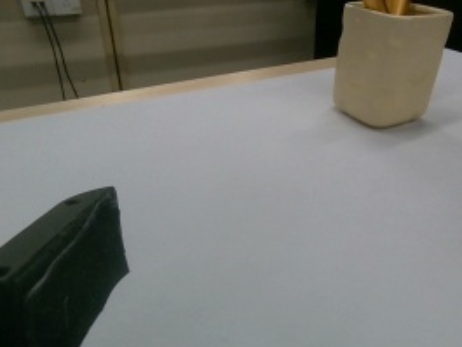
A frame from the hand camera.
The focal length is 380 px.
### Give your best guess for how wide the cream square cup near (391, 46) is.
10 centimetres.

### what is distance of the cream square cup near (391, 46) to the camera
34 centimetres.

